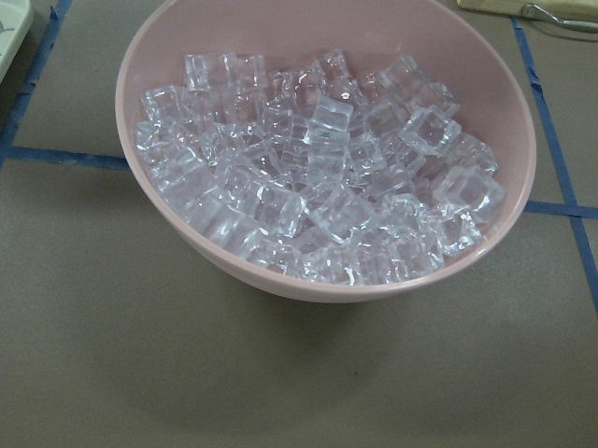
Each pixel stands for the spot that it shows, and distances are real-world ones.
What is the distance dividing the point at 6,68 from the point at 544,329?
0.404 meters

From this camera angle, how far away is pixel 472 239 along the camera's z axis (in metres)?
0.209

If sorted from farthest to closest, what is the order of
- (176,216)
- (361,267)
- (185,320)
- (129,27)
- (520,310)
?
(129,27) → (520,310) → (185,320) → (361,267) → (176,216)

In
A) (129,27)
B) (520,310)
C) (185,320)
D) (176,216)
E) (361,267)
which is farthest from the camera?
(129,27)

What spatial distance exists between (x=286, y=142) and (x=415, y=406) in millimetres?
165

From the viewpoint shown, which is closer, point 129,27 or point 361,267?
point 361,267

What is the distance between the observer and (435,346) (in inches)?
10.32

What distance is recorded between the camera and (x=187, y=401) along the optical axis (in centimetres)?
23.0

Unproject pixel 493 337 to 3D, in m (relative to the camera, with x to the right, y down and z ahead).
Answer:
(0.121, 0.069, 0.270)

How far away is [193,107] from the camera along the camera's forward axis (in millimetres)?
237

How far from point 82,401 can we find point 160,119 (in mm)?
150

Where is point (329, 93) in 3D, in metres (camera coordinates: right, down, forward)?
(0.018, -0.081, 0.264)

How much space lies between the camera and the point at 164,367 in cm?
23.7

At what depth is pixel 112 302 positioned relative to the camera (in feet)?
0.814

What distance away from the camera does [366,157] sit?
0.243 m

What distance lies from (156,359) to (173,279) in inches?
1.84

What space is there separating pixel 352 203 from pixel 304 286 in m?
0.069

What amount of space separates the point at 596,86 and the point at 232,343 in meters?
0.392

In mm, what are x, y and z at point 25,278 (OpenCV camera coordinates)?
(-157, 30, 248)

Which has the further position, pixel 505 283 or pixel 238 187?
pixel 505 283

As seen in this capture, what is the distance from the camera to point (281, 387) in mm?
240

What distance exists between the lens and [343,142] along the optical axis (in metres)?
0.244

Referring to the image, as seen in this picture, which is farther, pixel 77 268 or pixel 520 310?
pixel 520 310
